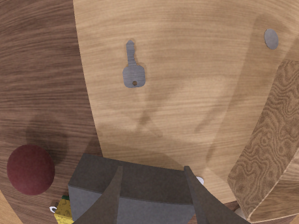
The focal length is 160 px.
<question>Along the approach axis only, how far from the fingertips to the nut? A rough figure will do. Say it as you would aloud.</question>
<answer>two centimetres</answer>
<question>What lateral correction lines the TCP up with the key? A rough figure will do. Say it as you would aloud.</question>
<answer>left two centimetres</answer>
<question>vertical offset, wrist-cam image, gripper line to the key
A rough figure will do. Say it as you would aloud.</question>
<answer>up eight centimetres</answer>
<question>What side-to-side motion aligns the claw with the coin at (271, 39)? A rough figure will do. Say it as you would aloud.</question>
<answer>right twelve centimetres</answer>
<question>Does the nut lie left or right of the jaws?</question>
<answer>left</answer>
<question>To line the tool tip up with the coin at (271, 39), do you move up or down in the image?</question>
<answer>up</answer>
